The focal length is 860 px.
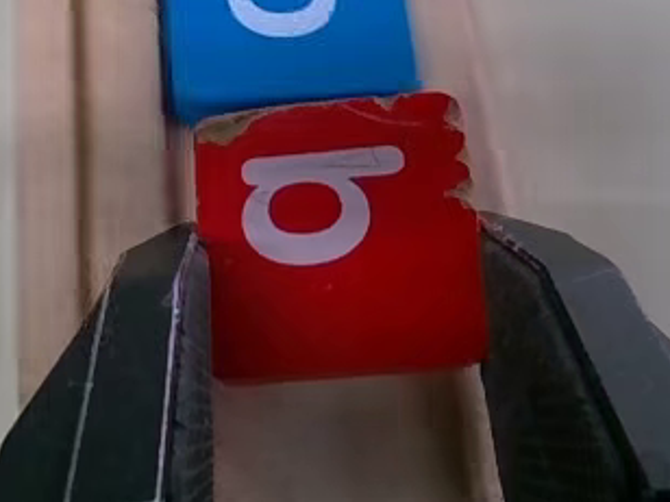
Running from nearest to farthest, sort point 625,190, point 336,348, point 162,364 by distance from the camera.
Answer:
point 162,364
point 336,348
point 625,190

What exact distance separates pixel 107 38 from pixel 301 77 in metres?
0.027

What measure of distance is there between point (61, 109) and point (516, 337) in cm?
6.2

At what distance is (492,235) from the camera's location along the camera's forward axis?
9.3cm

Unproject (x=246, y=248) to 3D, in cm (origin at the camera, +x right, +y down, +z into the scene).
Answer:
(-1.0, 0.0, 9.3)

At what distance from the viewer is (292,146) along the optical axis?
96 millimetres

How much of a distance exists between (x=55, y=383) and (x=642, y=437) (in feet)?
0.145

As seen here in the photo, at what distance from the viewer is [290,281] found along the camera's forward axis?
92mm

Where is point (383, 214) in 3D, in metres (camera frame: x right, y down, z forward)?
(0.005, -0.004, 0.094)

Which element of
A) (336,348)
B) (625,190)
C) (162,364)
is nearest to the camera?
(162,364)

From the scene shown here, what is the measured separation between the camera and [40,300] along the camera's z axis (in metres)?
0.101

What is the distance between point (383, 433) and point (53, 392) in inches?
1.87

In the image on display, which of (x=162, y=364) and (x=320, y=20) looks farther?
(x=320, y=20)

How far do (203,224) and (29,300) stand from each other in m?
0.025

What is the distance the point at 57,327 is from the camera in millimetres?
101

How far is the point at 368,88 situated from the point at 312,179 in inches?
0.61

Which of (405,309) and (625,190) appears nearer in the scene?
(405,309)

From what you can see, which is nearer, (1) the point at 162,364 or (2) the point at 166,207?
(1) the point at 162,364

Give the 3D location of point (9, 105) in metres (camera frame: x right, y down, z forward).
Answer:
(-0.042, -0.019, 0.106)

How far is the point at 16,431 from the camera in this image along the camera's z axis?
0.064m

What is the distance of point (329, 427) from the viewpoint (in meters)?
0.103

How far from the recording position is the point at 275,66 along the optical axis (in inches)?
4.11

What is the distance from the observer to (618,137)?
0.119 meters
